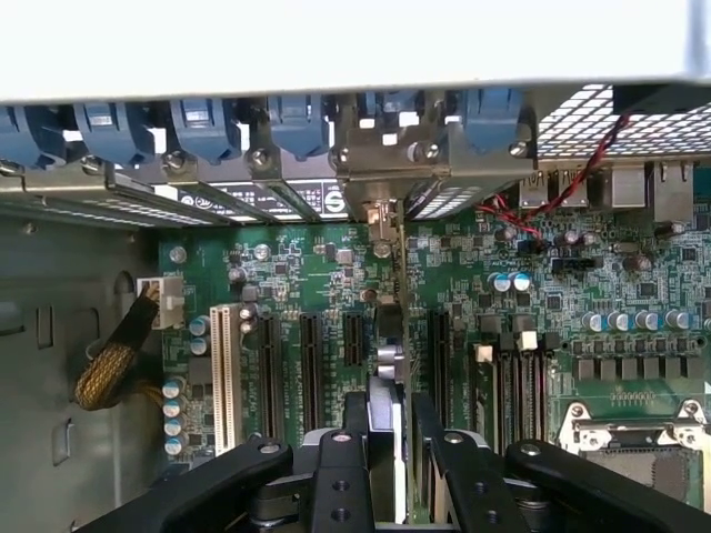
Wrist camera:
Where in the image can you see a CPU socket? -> (634, 443)
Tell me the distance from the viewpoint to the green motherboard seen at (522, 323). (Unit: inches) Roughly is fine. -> About 8 inches from the camera.
